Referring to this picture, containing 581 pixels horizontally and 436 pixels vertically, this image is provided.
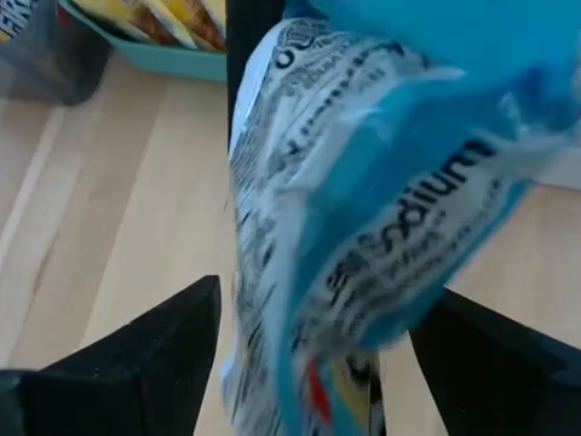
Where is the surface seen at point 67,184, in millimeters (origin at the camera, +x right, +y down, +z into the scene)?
(-175, -26, 300)

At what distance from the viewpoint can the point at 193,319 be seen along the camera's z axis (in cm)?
8.0

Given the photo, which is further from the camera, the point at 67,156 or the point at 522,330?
the point at 67,156

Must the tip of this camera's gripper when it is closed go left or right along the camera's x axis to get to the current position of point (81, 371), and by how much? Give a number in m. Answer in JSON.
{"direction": "left", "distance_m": 0.036}

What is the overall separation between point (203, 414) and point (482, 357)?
219mm

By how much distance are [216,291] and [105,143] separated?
25.5cm

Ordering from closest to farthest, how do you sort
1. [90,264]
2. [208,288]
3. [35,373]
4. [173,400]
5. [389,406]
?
[35,373]
[173,400]
[208,288]
[389,406]
[90,264]

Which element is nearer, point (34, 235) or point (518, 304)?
point (518, 304)

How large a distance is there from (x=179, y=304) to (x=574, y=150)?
227 millimetres

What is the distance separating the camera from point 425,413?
0.770 ft

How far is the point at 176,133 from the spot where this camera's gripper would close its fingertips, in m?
0.230

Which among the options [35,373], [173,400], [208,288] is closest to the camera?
[35,373]

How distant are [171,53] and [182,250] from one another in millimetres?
136

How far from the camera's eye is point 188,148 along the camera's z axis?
0.297 m

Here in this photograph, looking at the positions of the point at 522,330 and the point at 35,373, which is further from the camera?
the point at 522,330

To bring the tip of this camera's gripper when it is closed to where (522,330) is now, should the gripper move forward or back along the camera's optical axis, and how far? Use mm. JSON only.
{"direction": "back", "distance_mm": 36}

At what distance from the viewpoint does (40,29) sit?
0.257 meters

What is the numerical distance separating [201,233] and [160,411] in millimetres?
218

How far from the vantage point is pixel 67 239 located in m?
0.287

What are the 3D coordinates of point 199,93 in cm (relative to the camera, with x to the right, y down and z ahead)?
(-7.2, -9.8, 30.8)

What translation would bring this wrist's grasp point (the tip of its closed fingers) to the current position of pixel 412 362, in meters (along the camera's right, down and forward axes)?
(0.069, 0.069, 0.134)

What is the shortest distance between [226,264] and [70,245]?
12.2cm

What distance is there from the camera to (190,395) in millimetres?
80

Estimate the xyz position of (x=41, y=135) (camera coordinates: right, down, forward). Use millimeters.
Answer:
(-205, -68, 314)

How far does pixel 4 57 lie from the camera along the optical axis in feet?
0.859

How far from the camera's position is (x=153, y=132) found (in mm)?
303

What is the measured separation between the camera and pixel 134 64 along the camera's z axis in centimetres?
32.2
